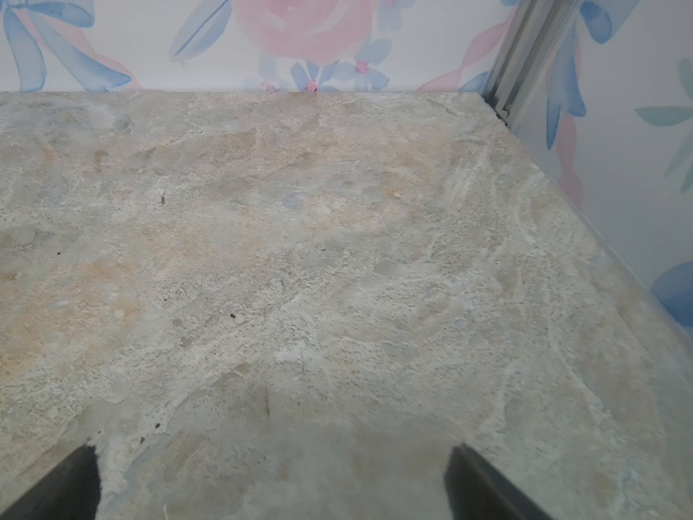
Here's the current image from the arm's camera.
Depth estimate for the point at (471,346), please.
Approx. 22.1 cm
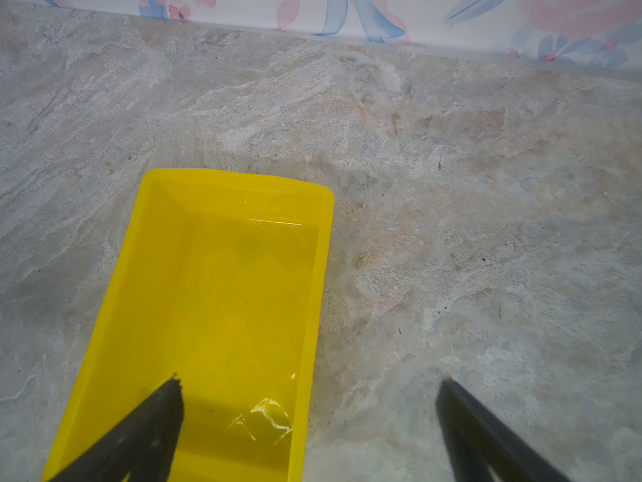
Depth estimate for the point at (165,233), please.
Approx. 27.2 cm
